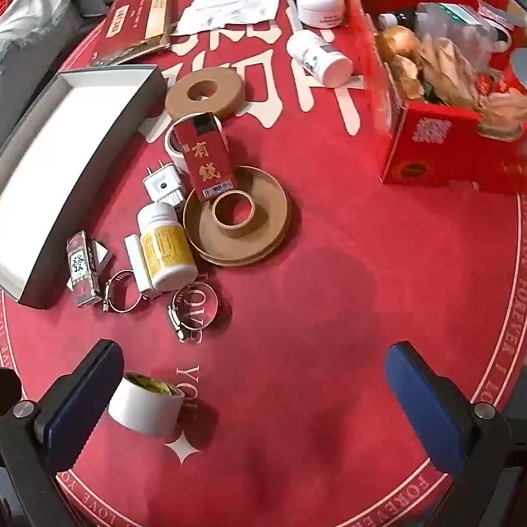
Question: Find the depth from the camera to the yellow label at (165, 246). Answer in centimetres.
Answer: 21.8 centimetres.

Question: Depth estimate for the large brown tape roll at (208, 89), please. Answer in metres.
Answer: 0.309 metres.

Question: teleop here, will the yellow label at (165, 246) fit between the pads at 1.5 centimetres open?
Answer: Nope.

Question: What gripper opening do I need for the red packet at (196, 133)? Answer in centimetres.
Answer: 3.3 centimetres.

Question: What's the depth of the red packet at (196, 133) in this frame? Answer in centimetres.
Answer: 23.3 centimetres.

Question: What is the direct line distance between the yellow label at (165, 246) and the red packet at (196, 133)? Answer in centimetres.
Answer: 9.2 centimetres.

